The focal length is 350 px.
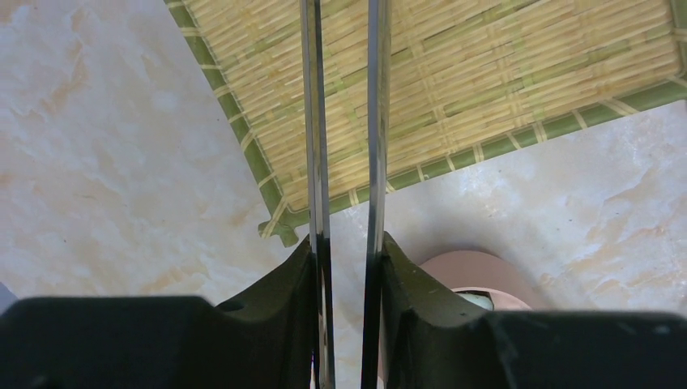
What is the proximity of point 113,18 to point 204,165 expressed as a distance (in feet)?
0.31

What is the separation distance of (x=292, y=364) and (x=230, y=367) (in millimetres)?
31

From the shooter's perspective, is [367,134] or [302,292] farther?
[367,134]

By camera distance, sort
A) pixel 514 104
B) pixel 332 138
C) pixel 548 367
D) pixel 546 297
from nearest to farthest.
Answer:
pixel 548 367, pixel 514 104, pixel 332 138, pixel 546 297

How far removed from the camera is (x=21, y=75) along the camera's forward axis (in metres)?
0.22

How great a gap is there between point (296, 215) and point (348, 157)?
0.04 meters

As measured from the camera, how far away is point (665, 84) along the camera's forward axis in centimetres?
14.2

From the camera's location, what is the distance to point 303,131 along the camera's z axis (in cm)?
19.1

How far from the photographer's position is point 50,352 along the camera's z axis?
31 mm

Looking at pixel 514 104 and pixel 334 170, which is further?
pixel 334 170

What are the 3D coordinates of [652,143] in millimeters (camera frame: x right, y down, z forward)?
(152, -25, 174)

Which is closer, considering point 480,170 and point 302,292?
point 302,292

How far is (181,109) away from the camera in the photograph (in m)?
0.21

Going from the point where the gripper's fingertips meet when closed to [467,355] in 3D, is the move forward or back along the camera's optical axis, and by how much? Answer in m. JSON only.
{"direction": "back", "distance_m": 0.103}

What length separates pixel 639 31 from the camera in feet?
0.47

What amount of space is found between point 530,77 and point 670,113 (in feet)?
0.24

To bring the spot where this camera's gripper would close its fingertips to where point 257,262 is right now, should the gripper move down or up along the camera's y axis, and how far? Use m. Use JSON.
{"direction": "down", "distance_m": 0.029}

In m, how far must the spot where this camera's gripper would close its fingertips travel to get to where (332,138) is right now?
0.07

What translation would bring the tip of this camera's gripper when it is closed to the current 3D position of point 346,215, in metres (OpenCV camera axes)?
(-0.002, -0.006, 0.070)

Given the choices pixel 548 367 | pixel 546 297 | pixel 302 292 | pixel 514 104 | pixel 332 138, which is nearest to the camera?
pixel 548 367

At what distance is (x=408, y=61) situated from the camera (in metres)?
0.17

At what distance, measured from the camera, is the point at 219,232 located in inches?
9.52

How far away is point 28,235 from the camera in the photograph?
0.902ft

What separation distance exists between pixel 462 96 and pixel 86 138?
238 mm

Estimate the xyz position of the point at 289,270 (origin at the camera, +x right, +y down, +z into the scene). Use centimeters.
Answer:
(-1.7, 2.2, 10.1)

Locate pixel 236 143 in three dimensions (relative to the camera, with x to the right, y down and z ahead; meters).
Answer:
(-0.069, -0.031, 0.212)

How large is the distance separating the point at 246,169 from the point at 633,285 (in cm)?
24.4
